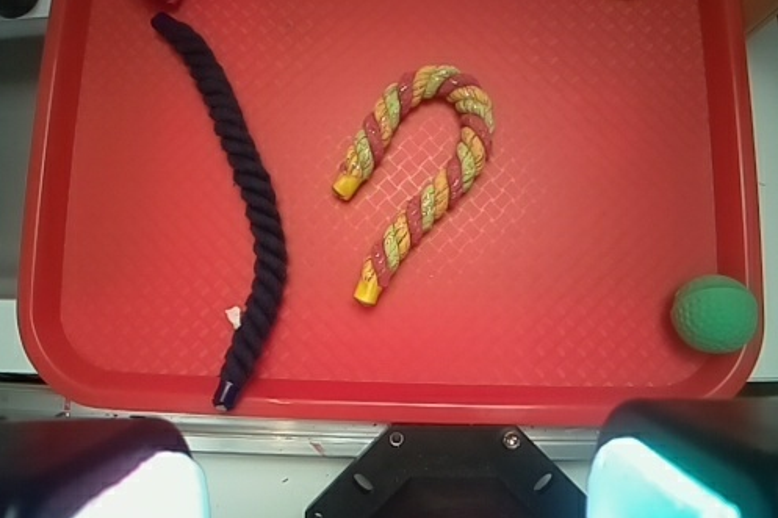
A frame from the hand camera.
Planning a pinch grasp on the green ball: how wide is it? 4 cm
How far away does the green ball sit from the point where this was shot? 26 cm
